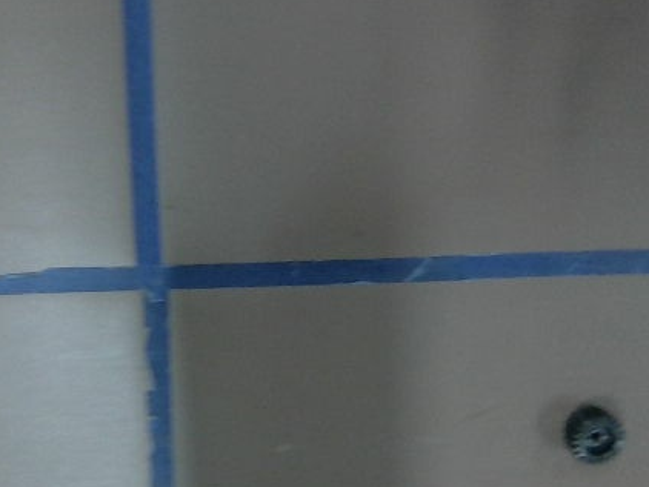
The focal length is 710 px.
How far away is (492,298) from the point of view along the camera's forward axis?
28.8cm

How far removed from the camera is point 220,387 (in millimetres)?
286

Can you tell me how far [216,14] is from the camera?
26.0 centimetres

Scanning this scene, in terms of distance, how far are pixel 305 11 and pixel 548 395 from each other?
0.592 feet

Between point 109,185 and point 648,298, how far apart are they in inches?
8.53

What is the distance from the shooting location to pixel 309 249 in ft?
0.914

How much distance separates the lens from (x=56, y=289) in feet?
0.898

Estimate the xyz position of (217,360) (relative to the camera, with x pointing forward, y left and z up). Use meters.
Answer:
(0.284, 0.043, -0.047)

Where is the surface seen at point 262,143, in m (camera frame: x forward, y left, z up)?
(0.270, 0.024, 0.037)

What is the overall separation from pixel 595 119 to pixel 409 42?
0.076 metres

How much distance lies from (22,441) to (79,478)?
2.8 cm

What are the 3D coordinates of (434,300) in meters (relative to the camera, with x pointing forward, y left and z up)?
(0.286, -0.044, -0.023)

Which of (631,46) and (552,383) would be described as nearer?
(631,46)

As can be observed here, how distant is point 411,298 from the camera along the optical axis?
0.285 meters

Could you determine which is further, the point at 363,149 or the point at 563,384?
the point at 563,384

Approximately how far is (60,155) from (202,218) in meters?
0.057

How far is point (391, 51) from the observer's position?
0.267 m

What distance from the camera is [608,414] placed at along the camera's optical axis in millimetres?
300

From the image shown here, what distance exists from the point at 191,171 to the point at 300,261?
0.054 m

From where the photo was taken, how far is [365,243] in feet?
0.918

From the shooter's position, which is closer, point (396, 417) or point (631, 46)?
point (631, 46)
